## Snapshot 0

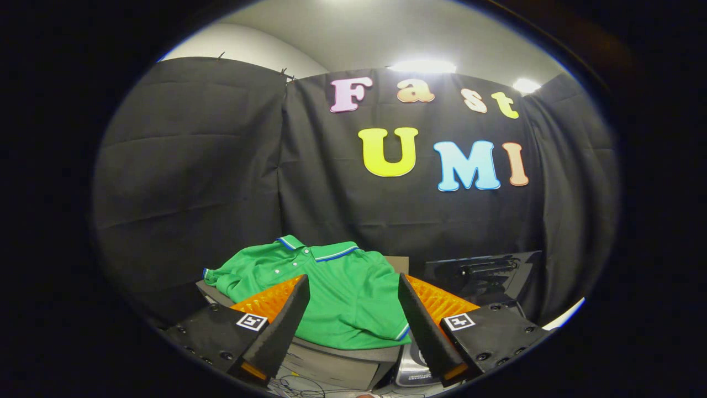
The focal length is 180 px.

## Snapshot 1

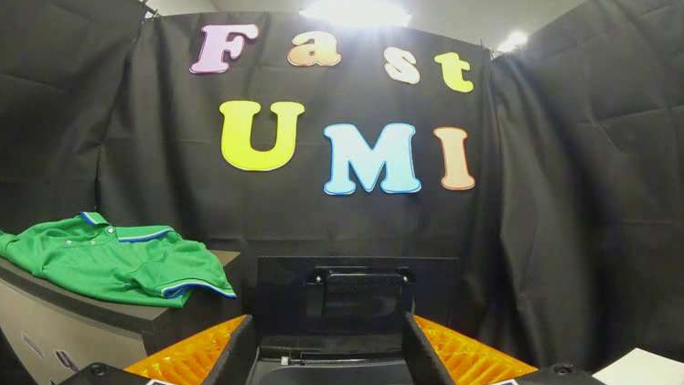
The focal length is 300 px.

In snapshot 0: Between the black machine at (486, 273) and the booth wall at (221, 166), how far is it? About 41.4 inches apart.
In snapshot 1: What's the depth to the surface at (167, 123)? Its depth is about 39.1 inches.
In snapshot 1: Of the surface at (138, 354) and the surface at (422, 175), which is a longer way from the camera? The farther one is the surface at (422, 175).
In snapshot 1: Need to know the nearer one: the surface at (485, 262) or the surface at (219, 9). That would be the surface at (485, 262).
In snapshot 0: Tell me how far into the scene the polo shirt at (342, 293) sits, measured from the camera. Its depth is about 9.7 inches.
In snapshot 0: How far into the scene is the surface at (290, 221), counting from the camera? The surface at (290, 221) sits about 38.3 inches away.
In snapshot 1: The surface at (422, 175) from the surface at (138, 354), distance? They're about 43.2 inches apart.
